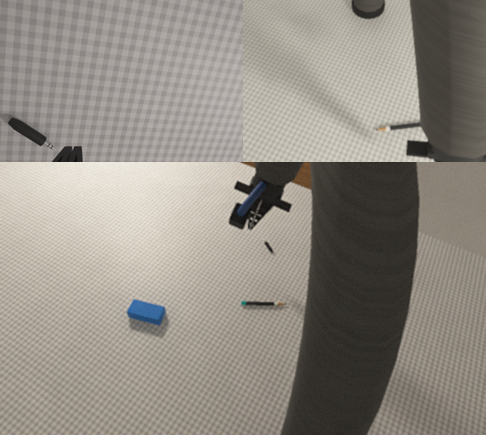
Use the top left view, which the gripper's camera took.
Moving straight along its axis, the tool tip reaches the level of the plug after 8.9 centimeters.
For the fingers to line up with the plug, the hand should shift 5.8 centimeters left.
